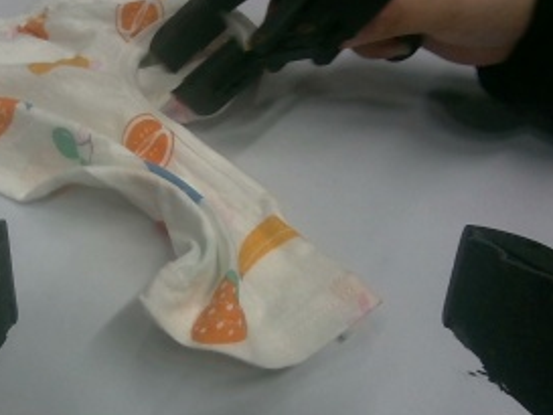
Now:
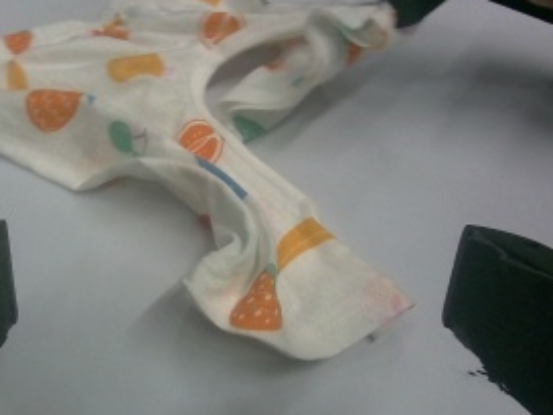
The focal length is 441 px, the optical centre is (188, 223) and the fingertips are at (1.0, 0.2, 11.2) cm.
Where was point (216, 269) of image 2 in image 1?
[174, 282]
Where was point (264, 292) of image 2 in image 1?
[225, 302]
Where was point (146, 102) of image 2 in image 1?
[85, 106]
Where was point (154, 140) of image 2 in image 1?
[101, 146]
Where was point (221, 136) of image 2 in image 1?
[170, 130]
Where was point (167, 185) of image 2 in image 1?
[119, 191]
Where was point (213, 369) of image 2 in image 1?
[177, 385]
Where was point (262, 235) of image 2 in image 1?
[221, 241]
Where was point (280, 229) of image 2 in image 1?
[242, 230]
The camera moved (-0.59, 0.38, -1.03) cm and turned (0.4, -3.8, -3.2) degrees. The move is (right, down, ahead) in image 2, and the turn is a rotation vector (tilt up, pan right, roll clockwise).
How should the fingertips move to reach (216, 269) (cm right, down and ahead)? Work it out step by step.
Match in image 1: (174, 282)
Lens distortion: small
Without the rotation = (174, 282) rotated by (-0.4, 3.8, 3.2) degrees = (200, 285)
Parallax in x = 200 - 216 = -16 px
Pixels from centre = 200 - 188 = 12 px
Depth = (focal length * move right - pixels from centre * move ahead) / parallax = (441 * (-0.59) - 12 * (-1.03)) / (-16) = (-260.19 - (-12.36)) / (-16) = -247.83 / (-16) = 15.5 cm
Right of the camera = (x - centre x) * depth / focal length = (216 - 188) * 15.5 / 441 = 1.0 cm
Down from the camera = (y - centre y) * depth / focal length = (269 - 223) * 15.5 / 441 = 1.6 cm
Offset = (right, down, depth) - fingertips = (1.0, 1.6, 15.5) - (1.0, 0.2, 11.2) = (0.0, 1.4, 4.3) cm
If I closed now, would that point be between the fingertips? no
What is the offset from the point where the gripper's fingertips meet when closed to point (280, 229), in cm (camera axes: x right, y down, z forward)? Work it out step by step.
Match in image 1: (242, 230)
Lens distortion: small
Without the rotation = (242, 230) rotated by (-0.4, 3.8, 3.2) degrees = (271, 237)
Parallax in x = 271 - 280 = -9 px, too small to triangulate
Depth ~ 19.8 cm
Right of the camera = (x - centre x) * depth / focal length = (280 - 188) * 19.8 / 441 = 4.1 cm
Down from the camera = (y - centre y) * depth / focal length = (229 - 223) * 19.8 / 441 = 0.3 cm
Offset = (right, down, depth) - fingertips = (4.1, 0.3, 19.8) - (1.0, 0.2, 11.2) = (3.1, 0.1, 8.6) cm
If I closed now, would that point be between the fingertips? no
